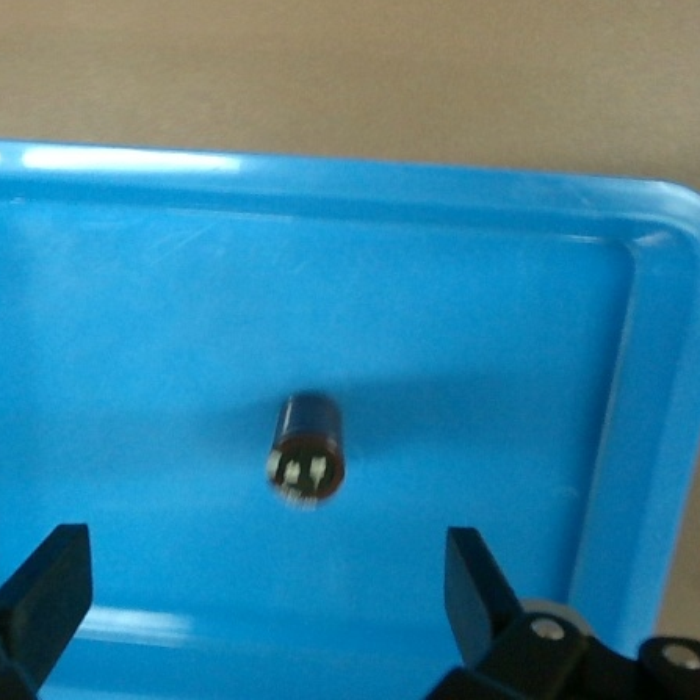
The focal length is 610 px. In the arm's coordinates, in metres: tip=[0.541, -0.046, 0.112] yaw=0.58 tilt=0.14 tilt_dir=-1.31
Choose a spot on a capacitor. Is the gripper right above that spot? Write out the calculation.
Capacitor: pixel (307, 450)
Spot straight below the gripper: (285, 460)
Error right in the image ≈ 0.009 m
Error up in the image ≈ 0.004 m
Image right, in the arm's axes = (cos(yaw), sin(yaw)) = (cos(0.58), sin(0.58)) = (0.836, 0.548)
Image up, in the arm's axes = (-sin(yaw), cos(yaw)) = (-0.548, 0.836)
Move = error right × image right + error up × image up = 0.009 × (0.836, 0.548) + 0.004 × (-0.548, 0.836) = (0.005, 0.008) m
Goal = tip + move = (0.541, -0.046) + (0.005, 0.008) = (0.546, -0.038) m
Distance to move = √(0.005² + 0.008²) = 0.009 m
Lined up (within 0.02 m)? 0.009 < 0.02, so yes
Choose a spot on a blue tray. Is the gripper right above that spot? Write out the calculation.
Blue tray: pixel (268, 182)
Spot straight below the gripper: (285, 460)
Error right in the image ≈ -0.004 m
Error up in the image ≈ 0.102 m
Image right, in the arm's axes = (cos(yaw), sin(yaw)) = (cos(0.58), sin(0.58)) = (0.836, 0.548)
Image up, in the arm's axes = (-sin(yaw), cos(yaw)) = (-0.548, 0.836)
Move = error right × image right + error up × image up = -0.004 × (0.836, 0.548) + 0.102 × (-0.548, 0.836) = (-0.059, 0.083) m
Goal = tip + move = (0.541, -0.046) + (-0.059, 0.083) = (0.482, 0.037) m
Distance to move = √((-0.059)² + 0.083²) = 0.102 m
Lined up (within 0.02 m)? 0.102 ≥ 0.02, so no
